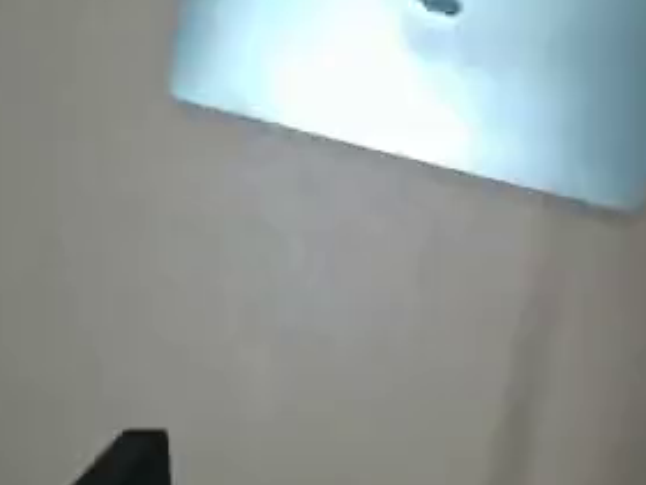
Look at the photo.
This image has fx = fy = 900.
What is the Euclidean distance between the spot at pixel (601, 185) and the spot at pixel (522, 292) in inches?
3.3 inches
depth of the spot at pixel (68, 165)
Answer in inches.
23.9 inches
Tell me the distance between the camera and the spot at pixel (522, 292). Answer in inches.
22.2 inches
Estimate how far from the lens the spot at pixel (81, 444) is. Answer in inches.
26.0 inches
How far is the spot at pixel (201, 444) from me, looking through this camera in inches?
25.2 inches
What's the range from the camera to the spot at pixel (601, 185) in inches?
21.0 inches
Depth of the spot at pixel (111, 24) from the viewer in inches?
22.6 inches
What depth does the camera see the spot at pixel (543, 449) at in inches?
23.3 inches
